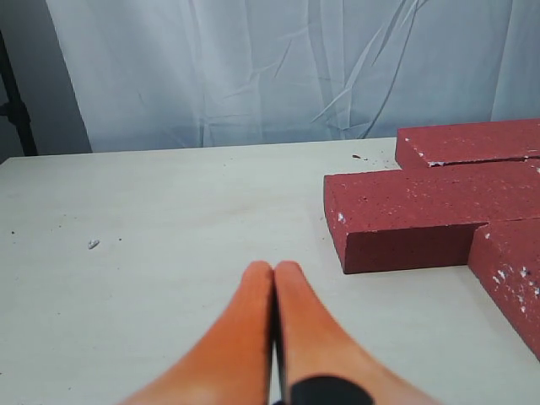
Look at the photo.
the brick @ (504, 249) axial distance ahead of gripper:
20.8 centimeters
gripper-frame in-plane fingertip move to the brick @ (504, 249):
19.6 centimeters right and 10.2 centimeters down
